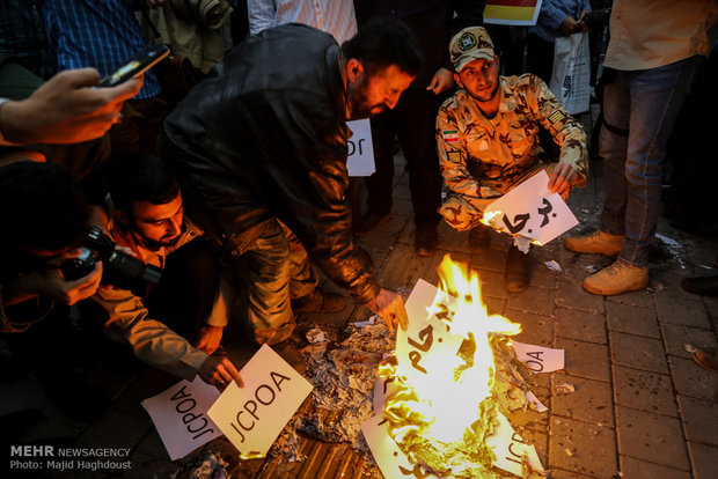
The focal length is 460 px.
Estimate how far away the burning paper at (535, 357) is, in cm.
307.0
